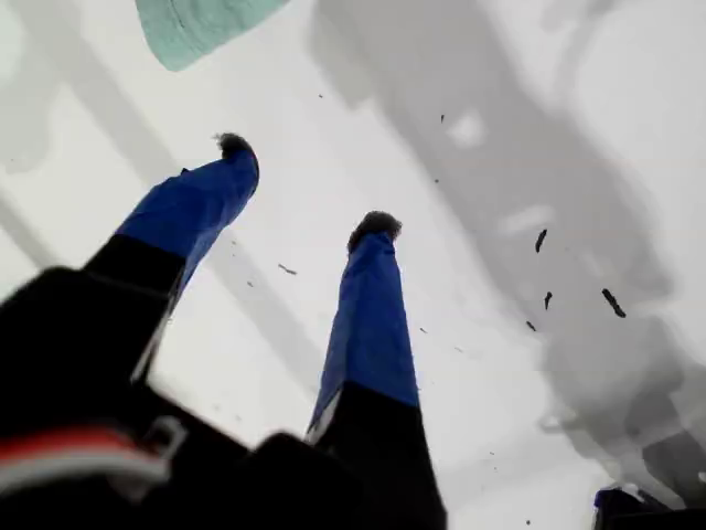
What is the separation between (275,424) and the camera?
379 mm

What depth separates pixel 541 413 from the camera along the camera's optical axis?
10.81 inches

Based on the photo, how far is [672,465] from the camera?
256 millimetres

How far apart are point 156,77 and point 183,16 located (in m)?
0.037

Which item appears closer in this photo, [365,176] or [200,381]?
[365,176]

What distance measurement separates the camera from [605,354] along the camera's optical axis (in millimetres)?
238

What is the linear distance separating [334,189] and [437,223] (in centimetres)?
4.9

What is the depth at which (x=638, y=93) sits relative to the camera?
0.585ft

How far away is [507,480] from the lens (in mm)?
315

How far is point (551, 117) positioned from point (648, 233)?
0.056m

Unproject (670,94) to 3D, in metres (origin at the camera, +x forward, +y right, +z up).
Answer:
(0.175, 0.102, 0.055)

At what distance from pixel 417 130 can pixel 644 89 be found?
0.079 meters

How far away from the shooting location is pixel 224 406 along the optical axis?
39.3 cm

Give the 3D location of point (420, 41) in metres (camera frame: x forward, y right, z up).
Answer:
(0.197, 0.026, 0.081)

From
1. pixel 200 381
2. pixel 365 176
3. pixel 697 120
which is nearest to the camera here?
pixel 697 120

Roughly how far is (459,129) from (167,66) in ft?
0.446

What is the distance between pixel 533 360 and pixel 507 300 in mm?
35

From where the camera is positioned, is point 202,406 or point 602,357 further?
point 202,406

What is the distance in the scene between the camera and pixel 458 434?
0.310 meters

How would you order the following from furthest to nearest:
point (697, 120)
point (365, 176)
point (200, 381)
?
1. point (200, 381)
2. point (365, 176)
3. point (697, 120)

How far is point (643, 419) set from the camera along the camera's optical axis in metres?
0.249

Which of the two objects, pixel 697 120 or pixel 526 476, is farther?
pixel 526 476

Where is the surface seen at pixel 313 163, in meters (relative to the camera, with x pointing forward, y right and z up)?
(0.244, -0.016, 0.046)
